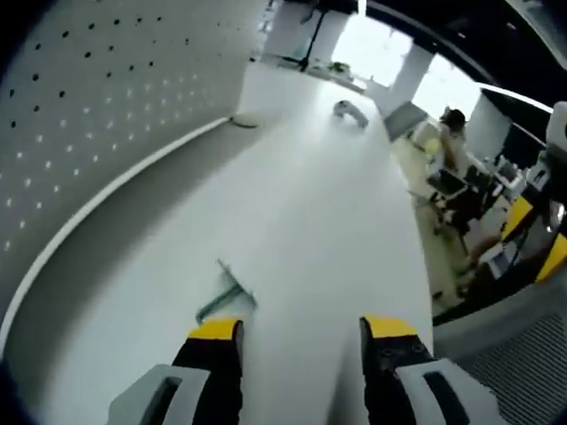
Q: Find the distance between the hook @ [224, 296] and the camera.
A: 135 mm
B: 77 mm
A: A: 135 mm
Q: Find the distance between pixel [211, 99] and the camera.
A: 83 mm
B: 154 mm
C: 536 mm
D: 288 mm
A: D: 288 mm
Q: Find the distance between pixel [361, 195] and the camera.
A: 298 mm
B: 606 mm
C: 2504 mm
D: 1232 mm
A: A: 298 mm
